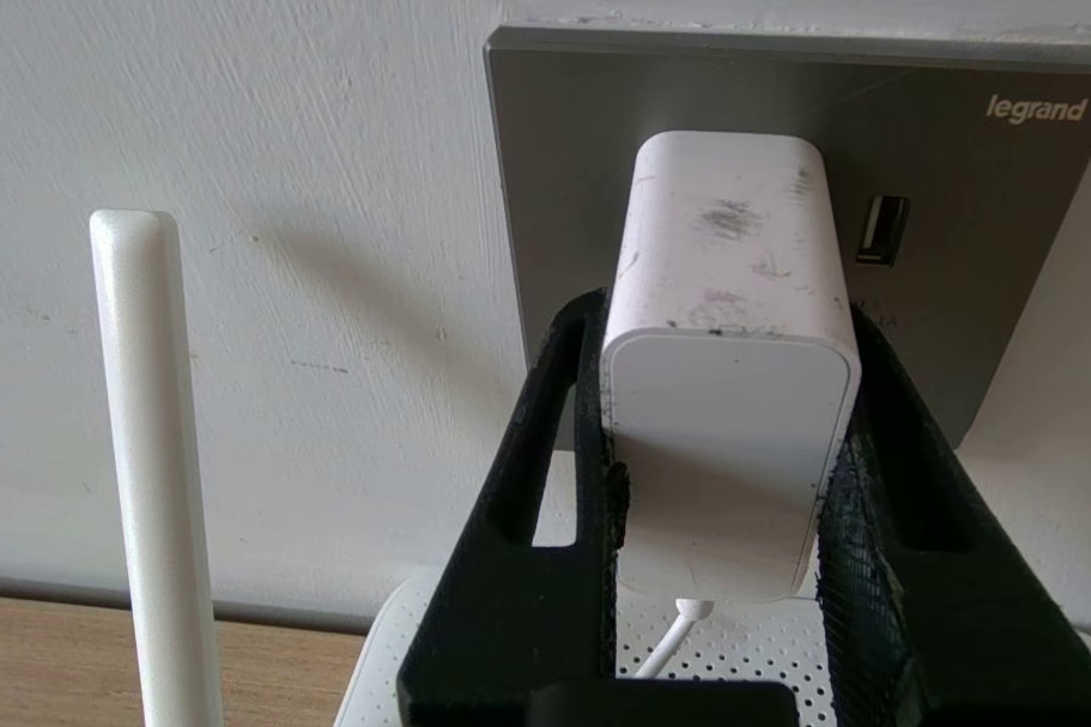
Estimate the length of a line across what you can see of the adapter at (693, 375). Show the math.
Physical size ≈ 3.1 cm
Opposite edges: (600, 375), (860, 375)
Size in pixels = 860 − 600 = 260 px
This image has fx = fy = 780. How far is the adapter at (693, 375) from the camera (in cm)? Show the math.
Depth = focal length × physical size ÷ size in pixels = 780 × 3.1 ÷ 260 = 9.3 cm
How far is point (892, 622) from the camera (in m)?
0.074
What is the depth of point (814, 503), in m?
0.108
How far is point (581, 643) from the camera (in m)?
0.072
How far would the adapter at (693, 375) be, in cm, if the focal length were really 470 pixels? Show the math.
Depth = focal length × physical size ÷ size in pixels = 470 × 3.1 ÷ 260 = 5.6 cm
